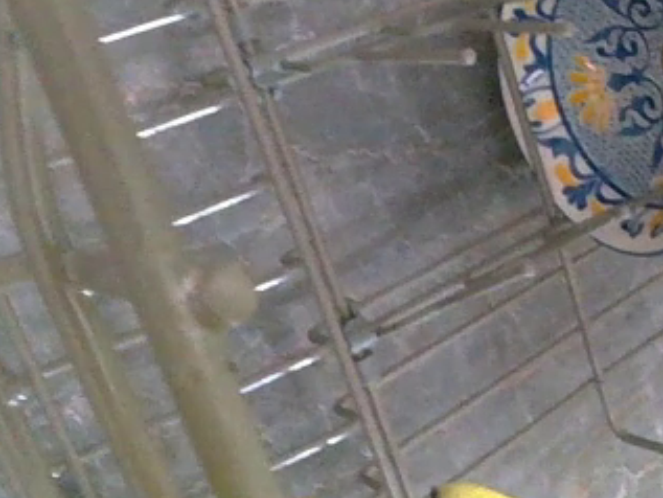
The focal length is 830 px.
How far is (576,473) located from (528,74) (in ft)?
0.646

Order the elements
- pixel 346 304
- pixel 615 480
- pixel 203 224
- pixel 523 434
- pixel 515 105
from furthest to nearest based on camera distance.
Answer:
pixel 615 480
pixel 523 434
pixel 515 105
pixel 346 304
pixel 203 224

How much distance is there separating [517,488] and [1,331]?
0.239 metres

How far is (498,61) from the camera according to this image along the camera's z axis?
37.0 centimetres

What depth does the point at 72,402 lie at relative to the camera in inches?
11.37

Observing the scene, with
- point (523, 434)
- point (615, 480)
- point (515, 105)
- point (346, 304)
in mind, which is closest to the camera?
point (346, 304)

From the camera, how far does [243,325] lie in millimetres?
317

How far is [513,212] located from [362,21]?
4.44 inches

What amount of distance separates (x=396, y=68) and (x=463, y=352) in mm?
129

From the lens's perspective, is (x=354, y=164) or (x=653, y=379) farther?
(x=653, y=379)

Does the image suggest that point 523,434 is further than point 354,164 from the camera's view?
Yes

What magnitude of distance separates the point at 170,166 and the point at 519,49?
0.156 metres

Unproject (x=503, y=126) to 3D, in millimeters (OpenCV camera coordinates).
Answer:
(79, -57, 375)

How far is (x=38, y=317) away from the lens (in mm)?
282

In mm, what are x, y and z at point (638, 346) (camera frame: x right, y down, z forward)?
(160, 51, 420)

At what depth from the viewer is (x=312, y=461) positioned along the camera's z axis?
1.093 feet

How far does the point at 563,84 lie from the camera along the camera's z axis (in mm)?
340

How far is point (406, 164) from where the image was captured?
35.1 centimetres

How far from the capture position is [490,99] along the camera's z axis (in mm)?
372

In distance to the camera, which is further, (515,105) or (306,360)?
(515,105)

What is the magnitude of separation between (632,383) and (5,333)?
0.991 feet

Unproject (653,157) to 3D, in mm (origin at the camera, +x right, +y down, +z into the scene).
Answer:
(128, -36, 319)

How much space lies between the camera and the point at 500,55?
35.0 cm
